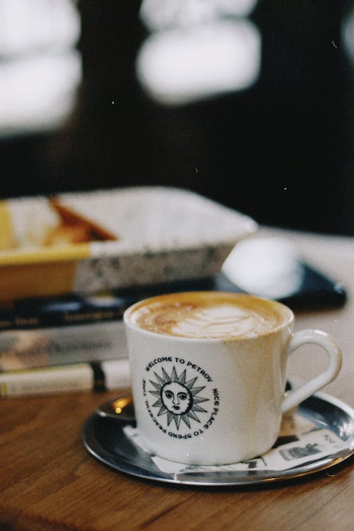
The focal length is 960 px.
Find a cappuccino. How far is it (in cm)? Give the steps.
Location: (209, 316)
Edges: (130, 314), (292, 316)
Apparent size = sqrt((292 - 130)^2 + (316 - 314)^2) = 162 px
True size ≈ 8.7 cm
Depth = focal length * true size / apparent size = 960 * 8.7 / 162 = 51.6 cm
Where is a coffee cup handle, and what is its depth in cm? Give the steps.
Location: (320, 377)
Edges: (287, 410), (325, 332)
Apparent size = sqrt((325 - 287)^2 + (410 - 332)^2) = 87 px
True size ≈ 4.5 cm
Depth = focal length * true size / apparent size = 960 * 4.5 / 87 = 49.7 cm
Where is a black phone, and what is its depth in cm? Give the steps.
Location: (279, 275)
Edges: (226, 258), (345, 298)
Apparent size = sqrt((345 - 226)^2 + (298 - 258)^2) = 126 px
True size ≈ 10.0 cm
Depth = focal length * true size / apparent size = 960 * 10.0 / 126 = 76.2 cm
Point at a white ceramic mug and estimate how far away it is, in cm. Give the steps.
Location: (215, 374)
Edges: (132, 383), (340, 360)
Apparent size = sqrt((340 - 132)^2 + (383 - 360)^2) = 209 px
True size ≈ 10.5 cm
Depth = focal length * true size / apparent size = 960 * 10.5 / 209 = 48.2 cm
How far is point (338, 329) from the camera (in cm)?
65.6
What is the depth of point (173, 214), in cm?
85.4
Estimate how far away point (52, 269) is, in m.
0.655
